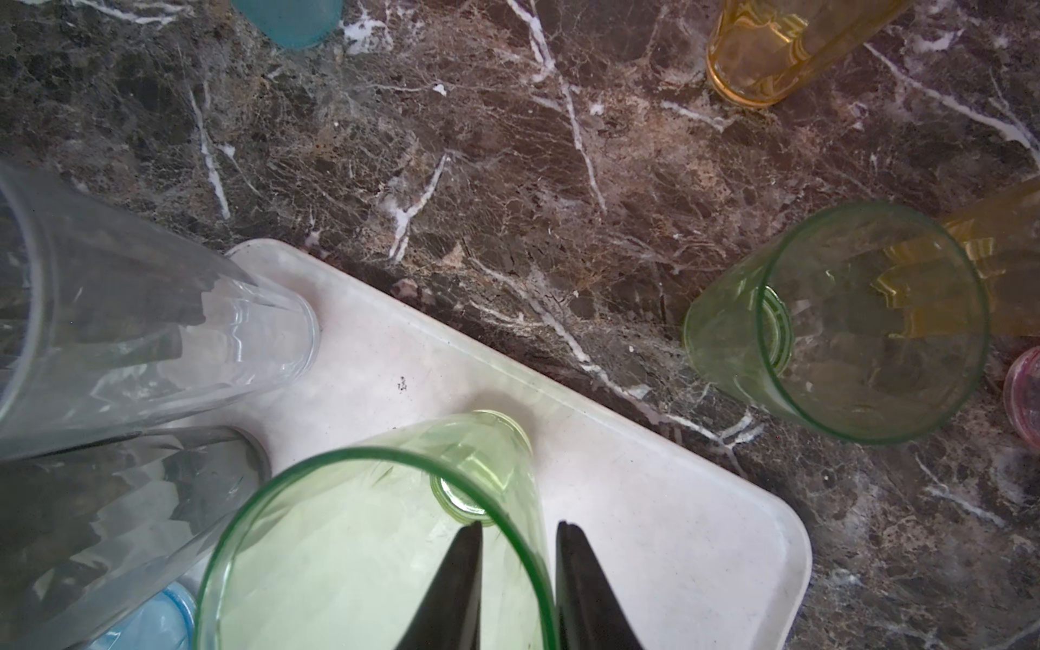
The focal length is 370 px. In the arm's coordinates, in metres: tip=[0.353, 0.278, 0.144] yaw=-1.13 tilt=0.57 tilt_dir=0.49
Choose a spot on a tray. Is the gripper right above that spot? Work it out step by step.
Tray: pixel (699, 543)
Spot straight below the gripper: (516, 542)
Offset right in the image ≈ 0.104 m
Offset up in the image ≈ -0.049 m
Image right, in the arm's axes = (cos(yaw), sin(yaw)) = (cos(-1.13), sin(-1.13)) = (0.427, -0.904)
Image up, in the arm's axes = (-sin(yaw), cos(yaw)) = (0.904, 0.427)
Move = offset right * image right + offset up * image up = 0.104 * (0.427, -0.904) + (-0.049) * (0.904, 0.427) = (0.000, -0.115) m
Target = tip + move = (0.353, 0.278) + (0.000, -0.115) = (0.353, 0.163) m
Length of the move = sqrt(0.000^2 + (-0.115)^2) = 0.115 m
Lined up (within 0.02 m)? 0.115 >= 0.02, so no
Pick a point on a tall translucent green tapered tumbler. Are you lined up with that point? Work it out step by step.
Tall translucent green tapered tumbler: pixel (839, 332)
Spot straight below the gripper: (516, 542)
Offset right in the image ≈ 0.161 m
Offset up in the image ≈ 0.062 m
Image right, in the arm's axes = (cos(yaw), sin(yaw)) = (cos(-1.13), sin(-1.13)) = (0.427, -0.904)
Image up, in the arm's axes = (-sin(yaw), cos(yaw)) = (0.904, 0.427)
Move = offset right * image right + offset up * image up = 0.161 * (0.427, -0.904) + 0.062 * (0.904, 0.427) = (0.125, -0.119) m
Target = tip + move = (0.353, 0.278) + (0.125, -0.119) = (0.478, 0.159) m
Length of the move = sqrt(0.125^2 + (-0.119)^2) = 0.173 m
Lined up (within 0.02 m)? 0.173 >= 0.02, so no
